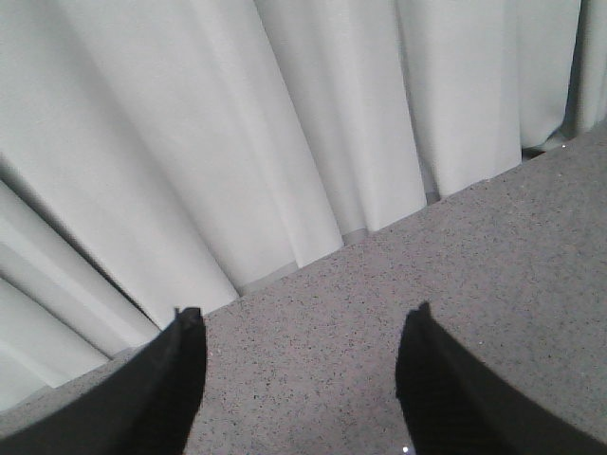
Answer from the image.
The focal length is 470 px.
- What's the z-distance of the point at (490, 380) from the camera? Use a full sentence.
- The camera is separated from the point at (490, 380) by 8.3 centimeters.
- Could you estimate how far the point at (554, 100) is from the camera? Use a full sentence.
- Relative to the camera, the point at (554, 100) sits at a depth of 65.8 centimeters.
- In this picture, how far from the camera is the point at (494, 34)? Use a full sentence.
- The depth of the point at (494, 34) is 48.9 centimeters.
